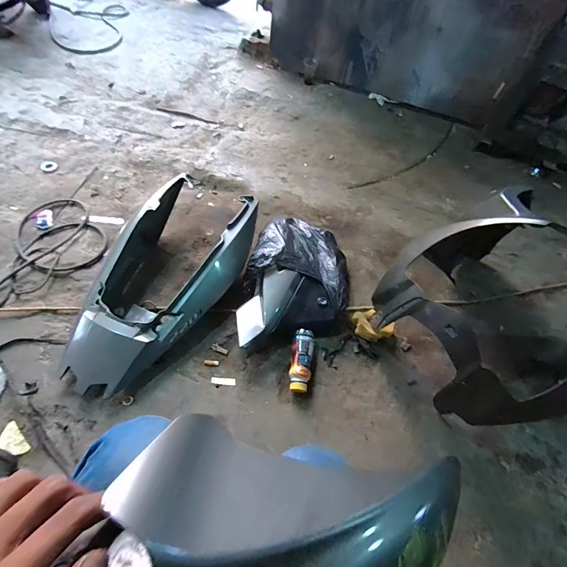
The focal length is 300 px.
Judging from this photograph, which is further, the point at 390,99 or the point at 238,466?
the point at 390,99

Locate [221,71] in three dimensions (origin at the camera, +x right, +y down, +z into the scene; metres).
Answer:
(-0.313, -1.067, 1.520)

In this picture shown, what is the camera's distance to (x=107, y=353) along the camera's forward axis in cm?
66.3

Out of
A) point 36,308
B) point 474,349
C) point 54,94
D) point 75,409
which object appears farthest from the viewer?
point 54,94

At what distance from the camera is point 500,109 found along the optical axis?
1295 millimetres

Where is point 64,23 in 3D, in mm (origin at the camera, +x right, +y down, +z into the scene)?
(-1197, -1425, 1654)

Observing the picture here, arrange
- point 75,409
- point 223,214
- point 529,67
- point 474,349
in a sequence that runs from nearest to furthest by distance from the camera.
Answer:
1. point 474,349
2. point 75,409
3. point 223,214
4. point 529,67

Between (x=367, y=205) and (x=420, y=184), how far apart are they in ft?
0.85

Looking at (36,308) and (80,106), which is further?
(80,106)

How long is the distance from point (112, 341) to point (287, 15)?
4.997ft

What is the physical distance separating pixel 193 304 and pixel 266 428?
1.083 ft

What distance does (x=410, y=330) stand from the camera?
0.86 m

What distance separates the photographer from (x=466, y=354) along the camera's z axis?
0.51 meters

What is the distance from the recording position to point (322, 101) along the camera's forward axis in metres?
1.44

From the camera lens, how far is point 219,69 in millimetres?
1535

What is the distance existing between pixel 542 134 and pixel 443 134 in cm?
38.1

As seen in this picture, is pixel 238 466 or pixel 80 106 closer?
pixel 238 466

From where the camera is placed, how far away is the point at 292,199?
1088mm

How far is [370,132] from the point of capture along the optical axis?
1.38 m

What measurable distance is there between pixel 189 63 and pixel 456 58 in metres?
1.28

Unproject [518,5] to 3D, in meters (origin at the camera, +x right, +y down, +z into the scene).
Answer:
(0.839, -0.993, 1.080)

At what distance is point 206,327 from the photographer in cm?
76.1

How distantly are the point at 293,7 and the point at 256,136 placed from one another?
600 mm
